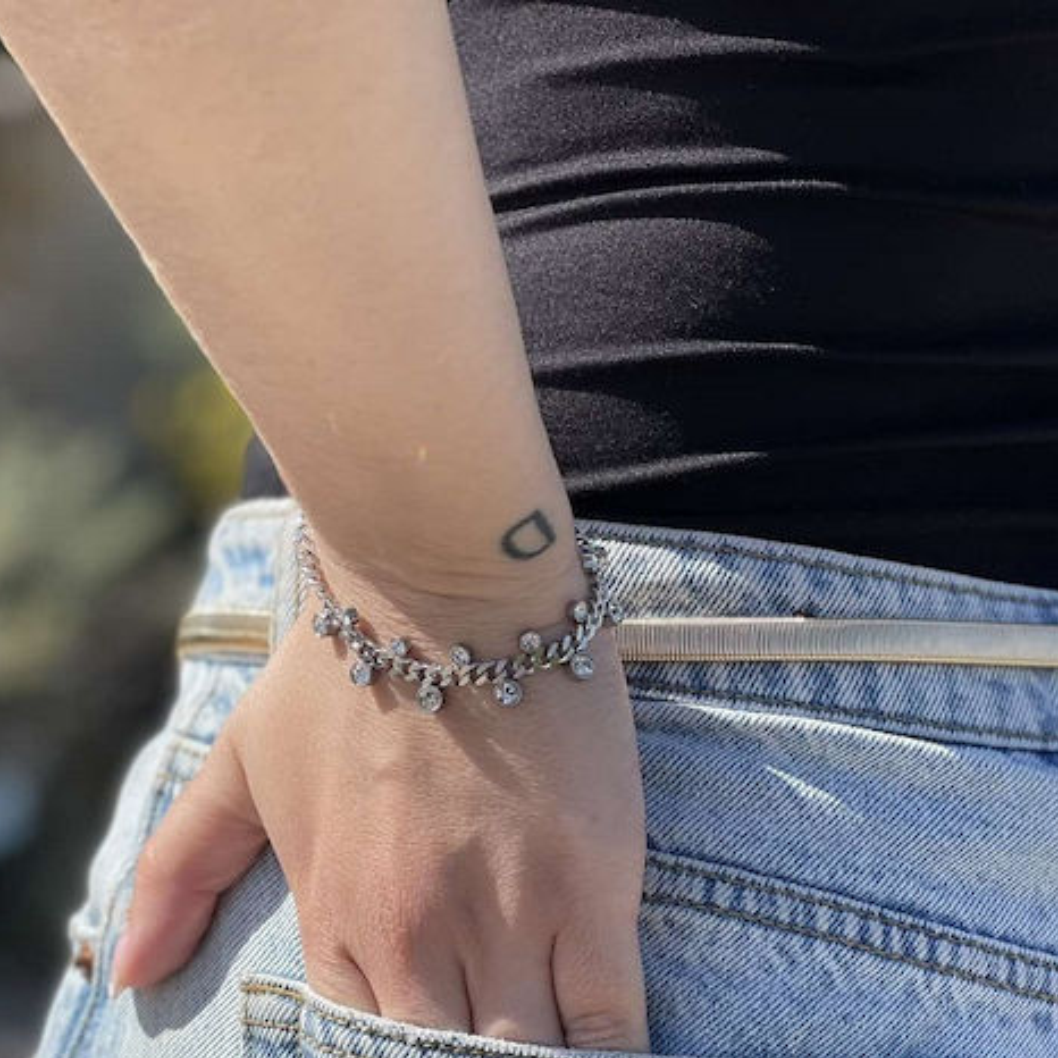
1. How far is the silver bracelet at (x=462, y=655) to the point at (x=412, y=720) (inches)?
0.7 inches
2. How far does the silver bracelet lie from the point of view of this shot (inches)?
23.5 inches
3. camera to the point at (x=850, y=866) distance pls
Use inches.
23.9 inches
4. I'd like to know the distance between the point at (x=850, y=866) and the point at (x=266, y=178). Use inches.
7.0 inches
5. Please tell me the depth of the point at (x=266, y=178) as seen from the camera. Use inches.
21.9 inches
